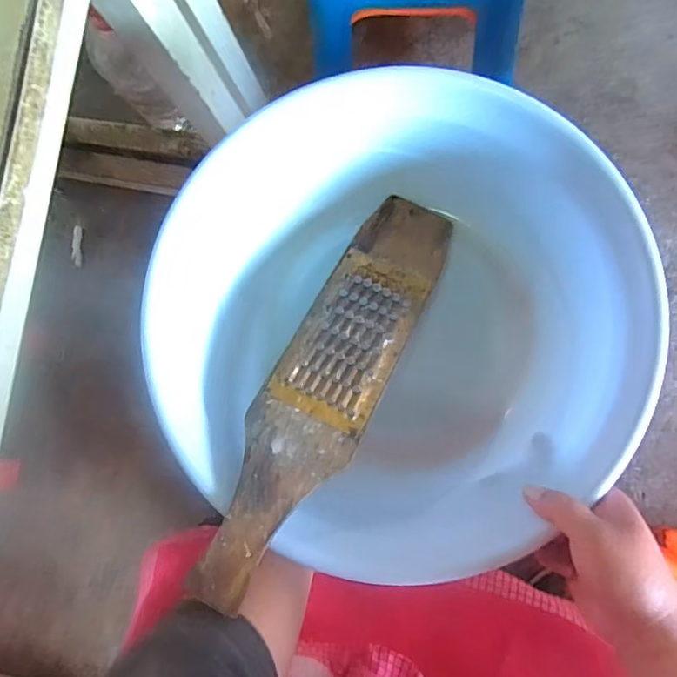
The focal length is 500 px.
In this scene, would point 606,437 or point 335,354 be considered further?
point 335,354

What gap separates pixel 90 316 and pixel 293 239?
83.1 centimetres

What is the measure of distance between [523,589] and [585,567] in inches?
12.16

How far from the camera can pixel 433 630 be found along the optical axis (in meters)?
0.57

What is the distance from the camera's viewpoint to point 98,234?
1122mm

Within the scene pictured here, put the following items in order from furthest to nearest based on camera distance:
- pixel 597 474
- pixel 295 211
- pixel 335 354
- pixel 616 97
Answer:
pixel 616 97
pixel 295 211
pixel 335 354
pixel 597 474

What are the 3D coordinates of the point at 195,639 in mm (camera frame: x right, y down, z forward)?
(-90, 188, 312)

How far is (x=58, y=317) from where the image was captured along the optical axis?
112.2cm

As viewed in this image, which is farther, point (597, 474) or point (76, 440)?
point (76, 440)

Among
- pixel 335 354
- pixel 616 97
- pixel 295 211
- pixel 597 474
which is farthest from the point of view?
pixel 616 97

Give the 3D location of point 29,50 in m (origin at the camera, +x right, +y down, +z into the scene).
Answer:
(-0.211, -0.196, 0.340)

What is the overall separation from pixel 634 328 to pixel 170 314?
14.24 inches

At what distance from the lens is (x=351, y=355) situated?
16.45 inches

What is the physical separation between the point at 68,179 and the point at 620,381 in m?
1.13

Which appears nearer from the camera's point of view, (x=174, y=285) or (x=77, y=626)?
(x=174, y=285)

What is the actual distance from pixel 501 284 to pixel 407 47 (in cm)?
42.9

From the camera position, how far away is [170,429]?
389 mm

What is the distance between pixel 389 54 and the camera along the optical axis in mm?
723

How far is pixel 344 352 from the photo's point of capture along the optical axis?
0.42 metres

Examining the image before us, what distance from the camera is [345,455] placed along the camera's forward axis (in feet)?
1.28

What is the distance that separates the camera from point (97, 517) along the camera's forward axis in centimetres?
106.8

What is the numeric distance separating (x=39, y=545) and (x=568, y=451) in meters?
1.13

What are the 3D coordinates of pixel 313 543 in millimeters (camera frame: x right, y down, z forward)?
(-19, 157, 383)
